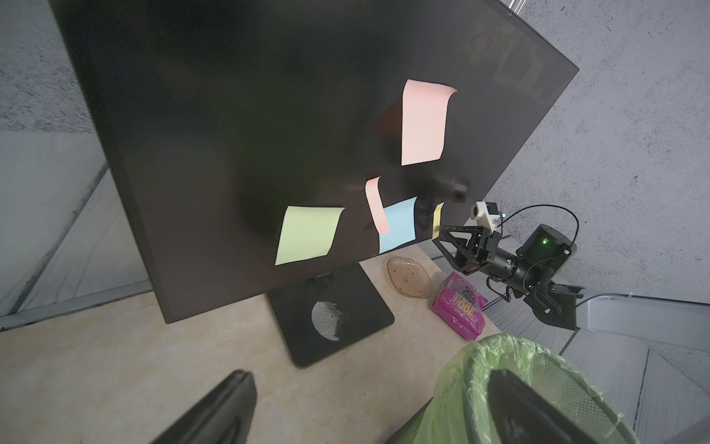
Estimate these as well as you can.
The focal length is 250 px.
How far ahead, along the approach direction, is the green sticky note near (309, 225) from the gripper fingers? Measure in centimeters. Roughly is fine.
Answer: approximately 21 centimeters
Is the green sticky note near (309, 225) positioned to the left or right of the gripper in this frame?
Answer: left
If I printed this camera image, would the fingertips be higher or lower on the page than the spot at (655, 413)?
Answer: higher
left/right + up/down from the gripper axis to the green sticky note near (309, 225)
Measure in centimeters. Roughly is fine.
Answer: left: 6 centimeters; down: 4 centimeters
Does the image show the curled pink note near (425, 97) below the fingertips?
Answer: no
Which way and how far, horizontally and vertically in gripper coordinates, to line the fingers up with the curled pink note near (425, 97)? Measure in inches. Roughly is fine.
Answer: right: 3 inches; up: 3 inches
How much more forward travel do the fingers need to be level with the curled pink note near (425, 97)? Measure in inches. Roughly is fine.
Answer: approximately 9 inches
